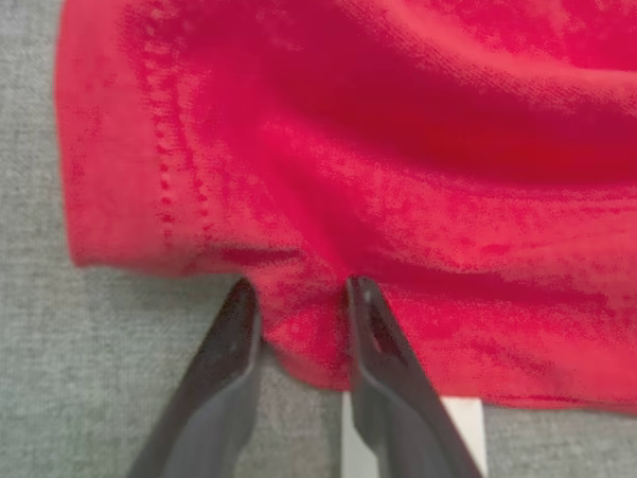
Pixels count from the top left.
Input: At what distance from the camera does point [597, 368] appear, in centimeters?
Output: 10.6 cm
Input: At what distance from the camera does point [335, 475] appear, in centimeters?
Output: 8.8 cm
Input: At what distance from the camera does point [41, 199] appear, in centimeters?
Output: 9.5 cm
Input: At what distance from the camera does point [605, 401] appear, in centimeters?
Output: 10.5 cm
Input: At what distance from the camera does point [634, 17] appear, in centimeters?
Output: 14.0 cm
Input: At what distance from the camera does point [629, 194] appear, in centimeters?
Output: 12.4 cm
